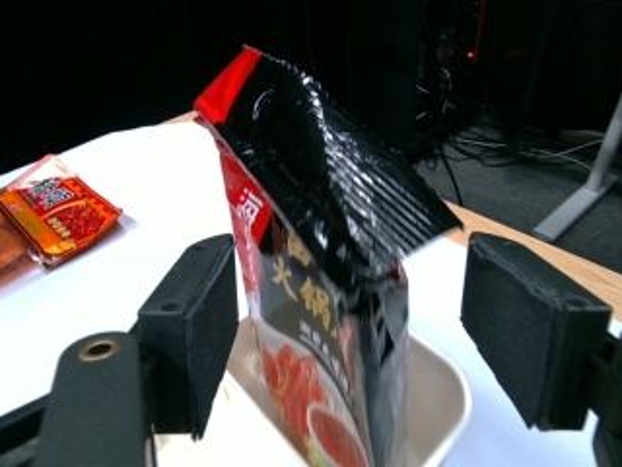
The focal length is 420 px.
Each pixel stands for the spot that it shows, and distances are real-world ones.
Operator: Can you measure pixel 41,296 to pixel 63,255?
Robot: Best guess: 4.4 cm.
Operator: If I drew a straight line from pixel 230,325 to pixel 105,160, how long would it be?
Robot: They're about 54.1 cm apart.
Operator: Camera distance of pixel 80,224?
Robot: Roughly 43.0 cm.
Operator: What depth does the camera see pixel 41,296 at?
Robot: Roughly 36.6 cm.
Operator: Any idea how far pixel 80,224 is from pixel 586,446?
Robot: 45.5 cm
